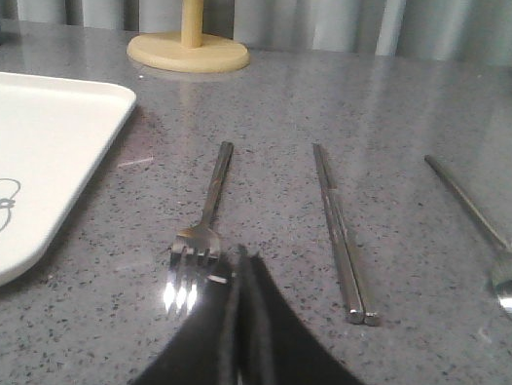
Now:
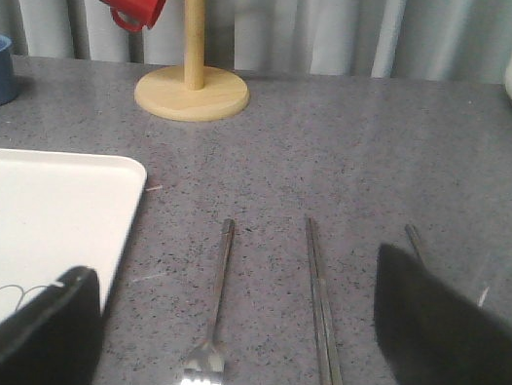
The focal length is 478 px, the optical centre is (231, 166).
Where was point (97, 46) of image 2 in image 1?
[91, 17]
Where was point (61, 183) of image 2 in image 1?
[40, 104]
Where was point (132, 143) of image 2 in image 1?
[122, 82]
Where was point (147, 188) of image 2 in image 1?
[136, 114]
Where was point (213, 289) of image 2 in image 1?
[209, 194]
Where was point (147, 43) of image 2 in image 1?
[142, 14]
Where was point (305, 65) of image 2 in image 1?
[306, 44]
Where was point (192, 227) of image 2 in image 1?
[185, 145]
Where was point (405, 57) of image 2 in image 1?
[409, 38]
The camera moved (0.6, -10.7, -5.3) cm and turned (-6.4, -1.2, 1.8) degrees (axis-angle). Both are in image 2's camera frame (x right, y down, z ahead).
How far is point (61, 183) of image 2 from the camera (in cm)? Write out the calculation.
Match in image 1: (40, 104)
Lens distortion: small
Corrected for the turn = (40, 104) rotated by (6.4, 1.2, -1.8) degrees = (45, 55)
Parallax in y = 55 − 183 = -128 px
Pixels from centre = 55 − 166 = -111 px
Depth = (focal length × move down − pixels from centre × move ahead) / parallax = (478 × (-10.7) − (-111) × (-5.3)) / (-128) = (-5114.6 − 588.3) / (-128) = -5702.9 / (-128) = 44.6 cm
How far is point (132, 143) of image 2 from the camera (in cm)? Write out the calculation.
Match in image 1: (122, 82)
Lens distortion: small
Corrected for the turn = (122, 82) rotated by (6.4, 1.2, -1.8) degrees = (126, 30)
Parallax in y = 30 − 143 = -113 px
Pixels from centre = 30 − 166 = -136 px
Depth = (focal length × move down − pixels from centre × move ahead) / parallax = (478 × (-10.7) − (-136) × (-5.3)) / (-113) = (-5114.6 − 720.8) / (-113) = -5835.4 / (-113) = 51.6 cm
